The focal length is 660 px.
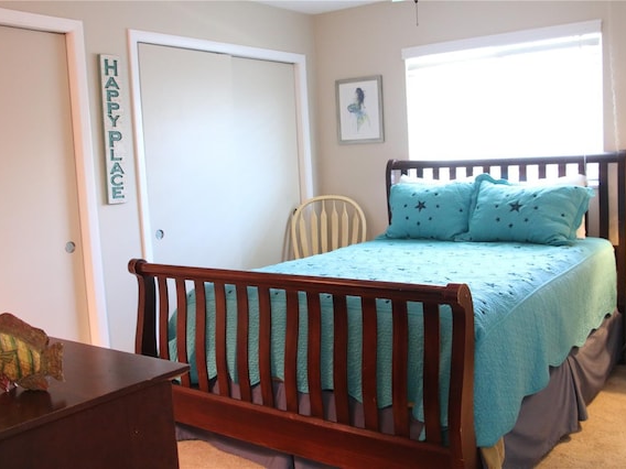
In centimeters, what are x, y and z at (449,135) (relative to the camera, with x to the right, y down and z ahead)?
(88, -64, 424)

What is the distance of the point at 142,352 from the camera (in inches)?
108

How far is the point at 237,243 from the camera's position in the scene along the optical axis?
163 inches

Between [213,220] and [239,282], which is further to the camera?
[213,220]

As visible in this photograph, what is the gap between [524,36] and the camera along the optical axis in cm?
381

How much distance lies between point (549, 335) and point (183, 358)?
4.75ft

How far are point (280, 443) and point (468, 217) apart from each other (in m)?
1.86

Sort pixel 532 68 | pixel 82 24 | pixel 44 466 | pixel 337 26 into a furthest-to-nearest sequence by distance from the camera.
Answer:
pixel 337 26 → pixel 532 68 → pixel 82 24 → pixel 44 466

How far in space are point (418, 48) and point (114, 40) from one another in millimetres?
1902

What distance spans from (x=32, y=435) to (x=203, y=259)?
114 inches

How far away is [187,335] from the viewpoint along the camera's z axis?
2693mm

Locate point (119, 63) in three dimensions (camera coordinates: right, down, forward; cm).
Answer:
(-99, -88, 337)

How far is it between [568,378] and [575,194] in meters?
1.08

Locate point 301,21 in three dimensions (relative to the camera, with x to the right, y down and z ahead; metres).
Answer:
(-0.08, -1.48, 4.57)

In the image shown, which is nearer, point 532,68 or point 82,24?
point 82,24

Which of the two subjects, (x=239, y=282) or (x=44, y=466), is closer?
(x=44, y=466)

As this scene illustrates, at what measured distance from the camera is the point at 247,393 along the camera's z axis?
2468mm

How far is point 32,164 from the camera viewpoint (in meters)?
3.05

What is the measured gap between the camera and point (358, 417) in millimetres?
2215

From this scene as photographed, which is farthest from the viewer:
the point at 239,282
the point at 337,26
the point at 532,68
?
the point at 337,26

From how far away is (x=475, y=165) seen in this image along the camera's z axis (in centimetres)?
402

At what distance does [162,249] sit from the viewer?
12.0ft

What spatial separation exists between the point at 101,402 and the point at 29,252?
218cm
